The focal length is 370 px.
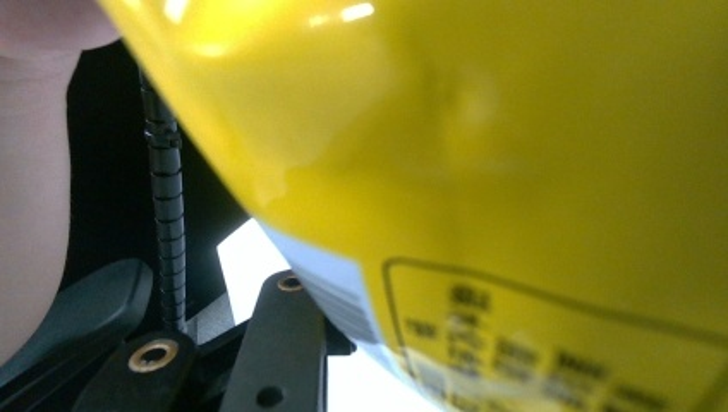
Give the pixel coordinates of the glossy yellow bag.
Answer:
[481, 155]

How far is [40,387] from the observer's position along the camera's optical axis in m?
0.207

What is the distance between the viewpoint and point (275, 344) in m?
0.072

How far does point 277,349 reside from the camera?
0.071 metres

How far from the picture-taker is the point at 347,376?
232 mm

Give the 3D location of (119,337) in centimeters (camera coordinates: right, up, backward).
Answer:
(-15.1, -8.2, -22.9)

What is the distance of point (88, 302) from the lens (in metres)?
0.234

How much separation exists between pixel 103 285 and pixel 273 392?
24.2 cm

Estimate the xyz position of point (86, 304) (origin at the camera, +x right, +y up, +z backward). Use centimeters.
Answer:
(-17.4, -6.2, -23.3)

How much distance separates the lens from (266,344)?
72 millimetres

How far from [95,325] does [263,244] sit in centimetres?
17.1

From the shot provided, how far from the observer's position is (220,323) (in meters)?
1.364

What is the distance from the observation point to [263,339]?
0.073 meters
